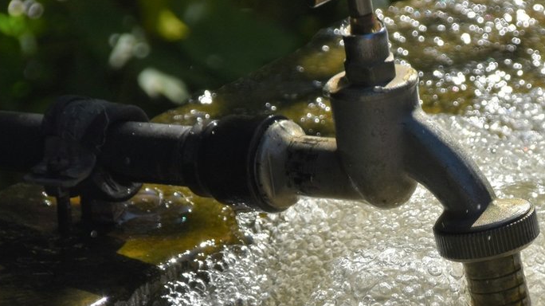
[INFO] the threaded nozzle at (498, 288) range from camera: 49.2 cm
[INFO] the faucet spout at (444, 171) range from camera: 48.6 cm
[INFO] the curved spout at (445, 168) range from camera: 48.6 cm
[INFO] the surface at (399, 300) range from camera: 55.0 cm
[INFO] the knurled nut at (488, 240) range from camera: 47.5 cm
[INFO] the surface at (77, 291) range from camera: 52.1 cm
